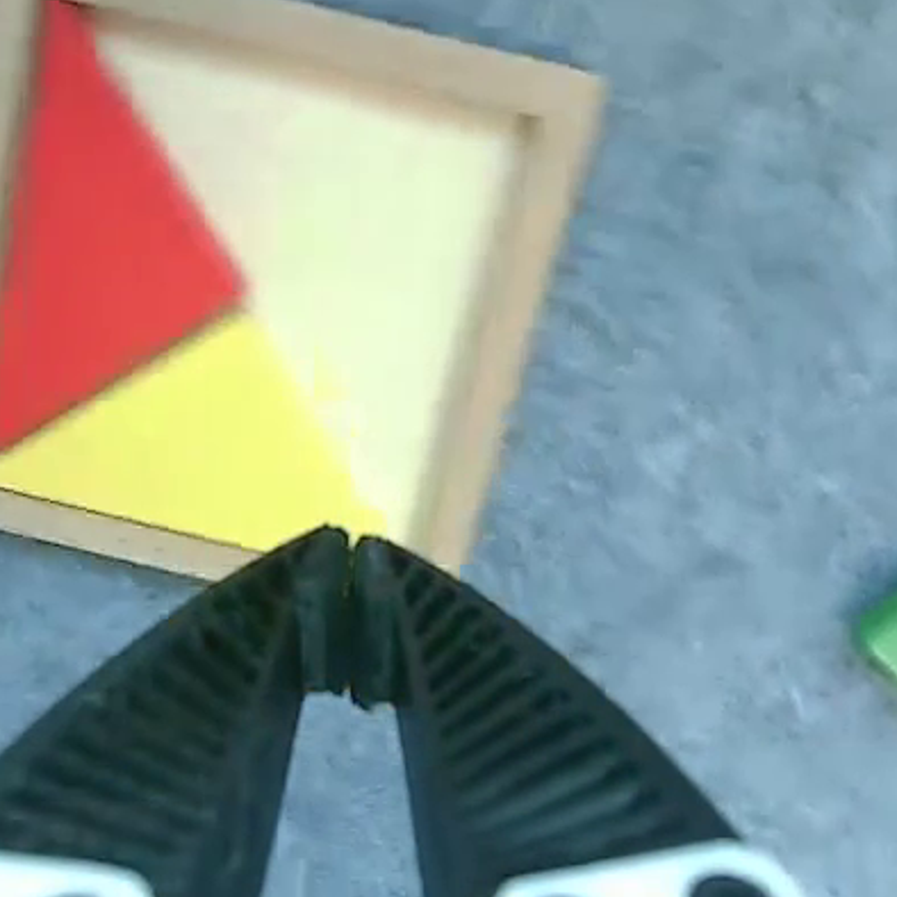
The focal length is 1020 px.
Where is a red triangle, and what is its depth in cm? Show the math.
Pixel: (117, 267)
Opposite edges: (11, 224), (232, 261)
Span in the image = √((232 - 11)² + (261 - 224)²) = 224 px
Physical span ≈ 4.4 cm
Depth = focal length × physical span / span in the image = 1020 × 4.4 / 224 = 20.0 cm
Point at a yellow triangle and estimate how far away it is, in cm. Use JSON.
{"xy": [208, 445], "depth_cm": 21.3}
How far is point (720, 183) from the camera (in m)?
0.205
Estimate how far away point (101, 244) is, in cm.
20.5
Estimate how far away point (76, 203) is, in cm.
20.3
